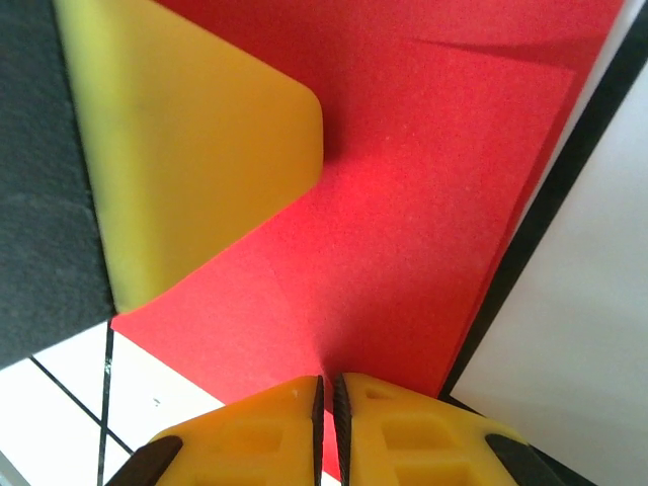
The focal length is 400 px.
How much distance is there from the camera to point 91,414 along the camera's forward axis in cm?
16.1

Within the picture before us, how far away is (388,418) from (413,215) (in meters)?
0.036

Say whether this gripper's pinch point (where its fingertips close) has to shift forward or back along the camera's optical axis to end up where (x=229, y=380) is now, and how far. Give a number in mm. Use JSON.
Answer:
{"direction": "forward", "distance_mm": 19}

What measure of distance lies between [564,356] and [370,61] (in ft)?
0.200

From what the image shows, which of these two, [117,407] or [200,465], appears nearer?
[200,465]

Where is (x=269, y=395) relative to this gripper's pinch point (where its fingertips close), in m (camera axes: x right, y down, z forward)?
(-0.013, -0.005, -0.014)

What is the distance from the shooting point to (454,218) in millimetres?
70

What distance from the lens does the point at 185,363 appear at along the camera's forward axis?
0.395 feet

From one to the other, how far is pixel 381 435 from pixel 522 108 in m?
0.056

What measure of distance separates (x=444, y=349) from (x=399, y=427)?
0.017m

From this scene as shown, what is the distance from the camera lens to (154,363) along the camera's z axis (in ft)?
0.424

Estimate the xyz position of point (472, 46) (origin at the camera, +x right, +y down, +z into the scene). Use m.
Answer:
(0.023, -0.031, 0.061)

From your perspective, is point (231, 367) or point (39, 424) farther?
point (39, 424)

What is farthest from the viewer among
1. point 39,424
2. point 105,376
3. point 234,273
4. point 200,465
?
point 39,424

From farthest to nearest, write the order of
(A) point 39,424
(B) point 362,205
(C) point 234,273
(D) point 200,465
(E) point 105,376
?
(A) point 39,424
(E) point 105,376
(C) point 234,273
(B) point 362,205
(D) point 200,465

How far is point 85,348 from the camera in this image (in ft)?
0.490

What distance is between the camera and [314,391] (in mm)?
80

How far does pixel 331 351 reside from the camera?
9.1 cm

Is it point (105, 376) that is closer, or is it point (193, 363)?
point (193, 363)

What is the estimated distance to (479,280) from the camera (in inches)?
2.78

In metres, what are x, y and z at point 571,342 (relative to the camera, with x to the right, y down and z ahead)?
(0.042, 0.016, 0.067)

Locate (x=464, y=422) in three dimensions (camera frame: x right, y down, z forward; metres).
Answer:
(0.024, 0.029, 0.066)

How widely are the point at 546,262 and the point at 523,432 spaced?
34 millimetres

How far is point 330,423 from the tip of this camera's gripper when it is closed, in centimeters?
0.8

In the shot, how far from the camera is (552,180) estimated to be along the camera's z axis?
62mm

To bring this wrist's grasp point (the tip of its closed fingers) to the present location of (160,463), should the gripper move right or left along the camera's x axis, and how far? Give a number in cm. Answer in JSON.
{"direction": "left", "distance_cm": 2.6}

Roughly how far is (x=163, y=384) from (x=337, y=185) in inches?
3.69
